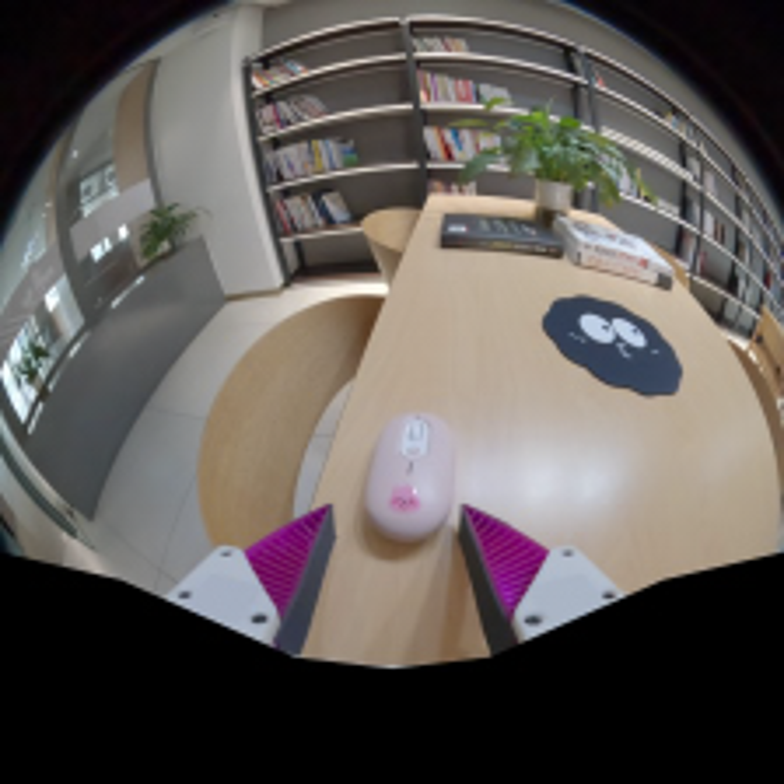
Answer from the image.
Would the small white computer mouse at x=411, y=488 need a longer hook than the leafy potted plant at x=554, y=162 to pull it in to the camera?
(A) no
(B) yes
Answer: (A) no
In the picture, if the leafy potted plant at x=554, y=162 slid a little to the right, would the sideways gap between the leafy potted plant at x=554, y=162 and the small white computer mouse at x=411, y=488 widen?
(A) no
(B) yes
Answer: (B) yes
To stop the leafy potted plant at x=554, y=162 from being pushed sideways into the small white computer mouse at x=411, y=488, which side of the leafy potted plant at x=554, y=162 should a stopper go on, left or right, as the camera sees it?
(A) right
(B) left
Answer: (B) left
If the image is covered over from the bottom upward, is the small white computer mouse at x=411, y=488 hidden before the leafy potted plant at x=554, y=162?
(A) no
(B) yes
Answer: (B) yes
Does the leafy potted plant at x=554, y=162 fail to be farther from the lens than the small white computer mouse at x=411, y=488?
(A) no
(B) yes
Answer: (A) no
